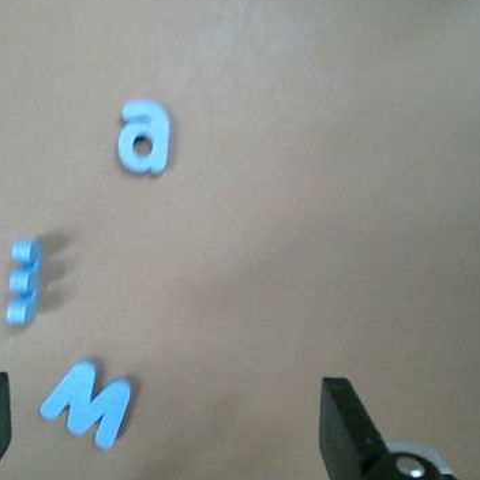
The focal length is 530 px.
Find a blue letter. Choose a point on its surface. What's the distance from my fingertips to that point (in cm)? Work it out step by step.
Where the fingertips would meet: at (166, 403), depth ≈ 16.4 cm
Blue letter: at (72, 394), depth ≈ 24.9 cm
Ahead = object depth − fingertip depth = 24.9 − 16.4 = 8.5 cm
Right of the fingertips ≈ -4.9 cm
Down from the fingertips ≈ 2.8 cm
Straight-line distance = √(ahead² + right² + down²) = √(8.5² + (-4.9)² + 2.8²) = 10.2 cm
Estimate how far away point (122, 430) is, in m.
0.258
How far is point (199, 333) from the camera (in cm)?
26.2
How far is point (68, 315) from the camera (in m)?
0.257
